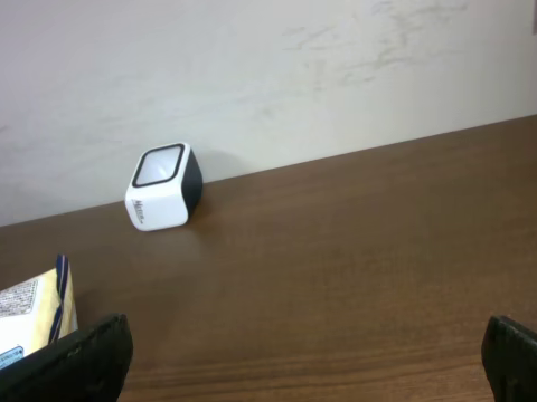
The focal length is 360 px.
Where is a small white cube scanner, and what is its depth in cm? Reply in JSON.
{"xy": [163, 194], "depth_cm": 51.1}
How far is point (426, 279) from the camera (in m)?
0.33
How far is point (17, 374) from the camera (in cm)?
6.2
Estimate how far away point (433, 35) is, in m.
0.53
